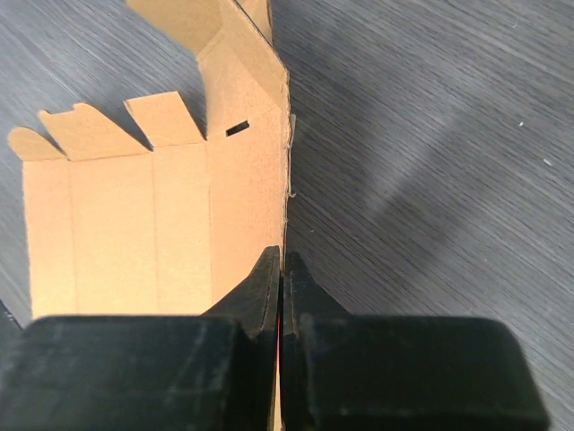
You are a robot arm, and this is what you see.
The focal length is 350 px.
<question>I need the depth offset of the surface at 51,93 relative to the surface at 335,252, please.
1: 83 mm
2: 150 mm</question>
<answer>1</answer>
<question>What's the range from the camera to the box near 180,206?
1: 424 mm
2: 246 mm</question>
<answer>2</answer>
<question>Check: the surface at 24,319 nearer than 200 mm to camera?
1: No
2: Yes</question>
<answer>1</answer>
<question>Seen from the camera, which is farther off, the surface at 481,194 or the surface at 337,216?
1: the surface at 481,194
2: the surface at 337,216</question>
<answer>2</answer>
